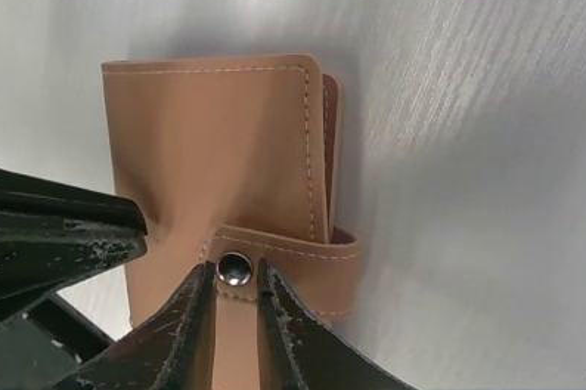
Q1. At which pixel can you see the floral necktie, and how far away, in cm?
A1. not in frame

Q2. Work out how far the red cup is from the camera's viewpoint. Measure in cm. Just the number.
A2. no red cup in this image

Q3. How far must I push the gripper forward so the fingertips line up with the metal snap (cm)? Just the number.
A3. 0.7

